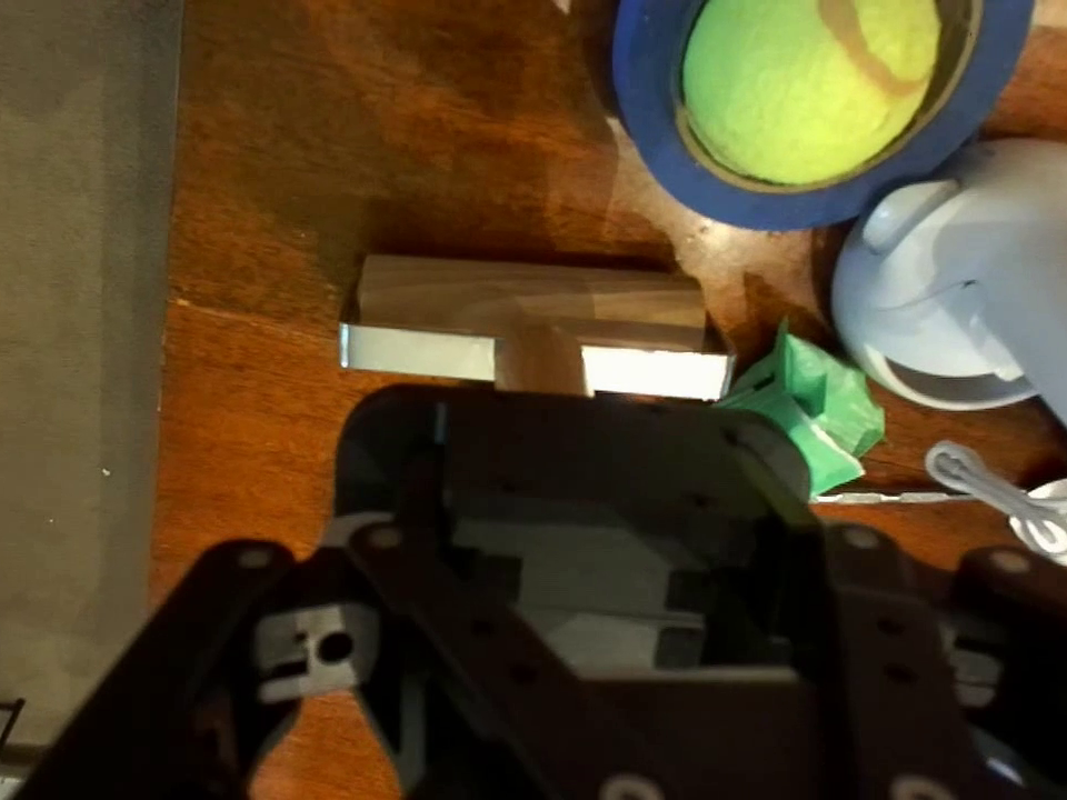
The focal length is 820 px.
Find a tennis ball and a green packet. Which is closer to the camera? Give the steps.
Tennis ball: at (804, 68), depth ≈ 20.3 cm
Green packet: at (799, 387), depth ≈ 28.6 cm
Depths: 20.3 < 28.6
Answer: tennis ball
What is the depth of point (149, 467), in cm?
135.9
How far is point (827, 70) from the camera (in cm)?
20.1
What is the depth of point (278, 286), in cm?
30.6
